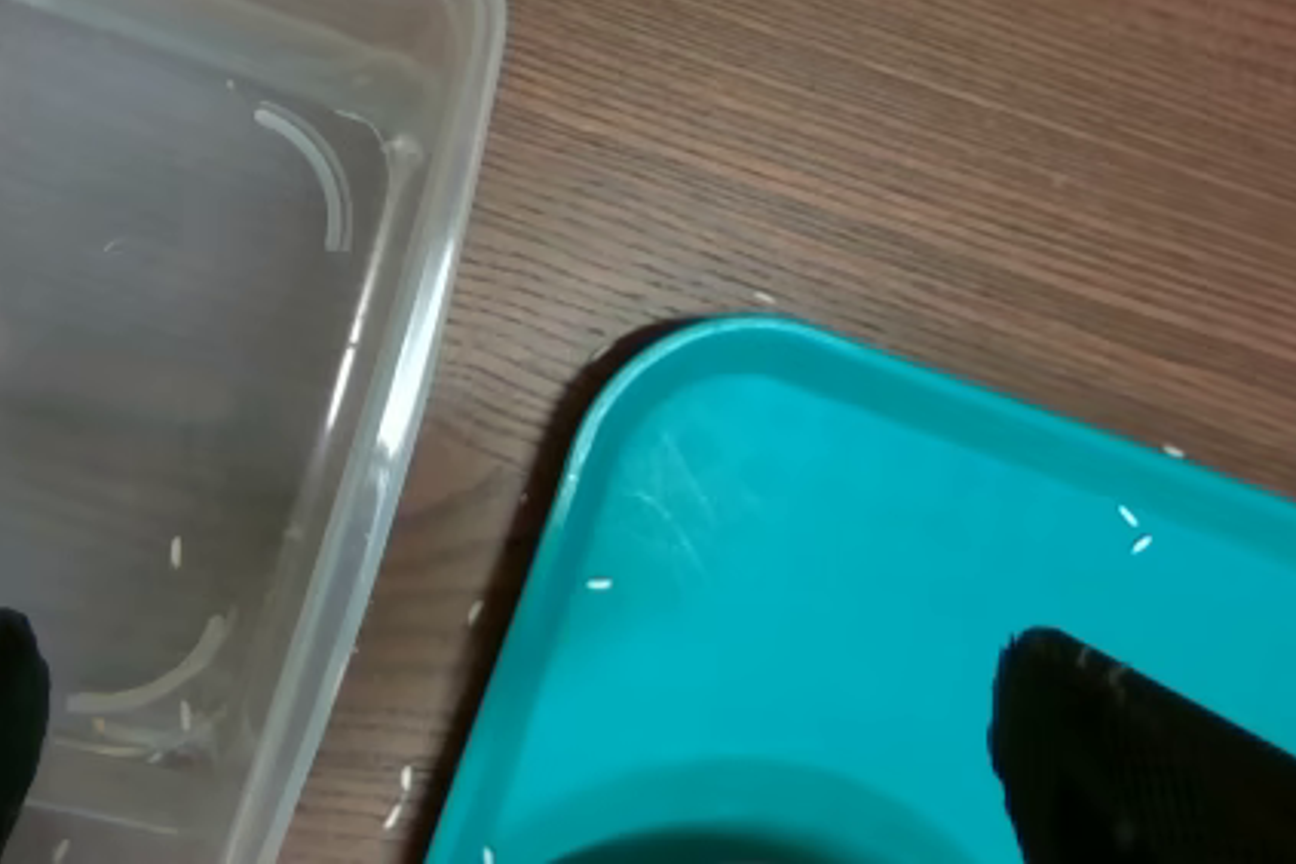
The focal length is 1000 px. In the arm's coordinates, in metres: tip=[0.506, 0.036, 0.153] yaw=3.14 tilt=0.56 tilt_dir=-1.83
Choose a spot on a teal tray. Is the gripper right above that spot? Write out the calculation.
Teal tray: at (831, 516)
Spot straight below the gripper: (420, 502)
Offset right in the picture ≈ 0.107 m
Offset up in the picture ≈ -0.004 m
Picture right, in the arm's axes = (cos(yaw), sin(yaw)) = (cos(3.14), sin(3.14)) = (-1.000, 0.002)
Picture up, in the arm's axes = (-sin(yaw), cos(yaw)) = (-0.002, -1.000)
Move = offset right × picture right + offset up × picture up = 0.107 × (-1.000, 0.002) + (-0.004) × (-0.002, -1.000) = (-0.107, 0.004) m
Goal = tip + move = (0.506, 0.036) + (-0.107, 0.004) = (0.399, 0.040) m
Distance to move = √((-0.107)² + 0.004²) = 0.107 m
Lined up (within 0.02 m)? 0.107 ≥ 0.02, so no
